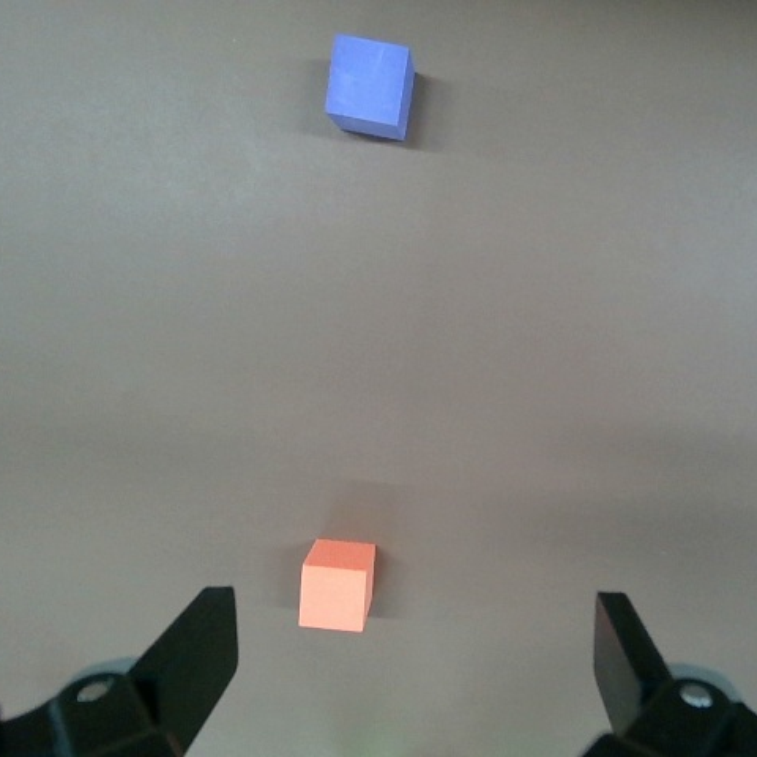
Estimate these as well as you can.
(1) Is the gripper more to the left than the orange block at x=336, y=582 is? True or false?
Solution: false
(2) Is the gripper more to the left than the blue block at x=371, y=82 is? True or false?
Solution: false
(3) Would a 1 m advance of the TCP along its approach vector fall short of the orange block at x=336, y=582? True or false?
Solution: false
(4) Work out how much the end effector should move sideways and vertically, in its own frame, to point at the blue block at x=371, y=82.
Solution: left by 2.3 in, up by 10.2 in
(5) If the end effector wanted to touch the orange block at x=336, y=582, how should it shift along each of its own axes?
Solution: left by 4.0 in, down by 6.9 in, forward by 15.3 in
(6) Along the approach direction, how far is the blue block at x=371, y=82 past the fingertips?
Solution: 14.0 in
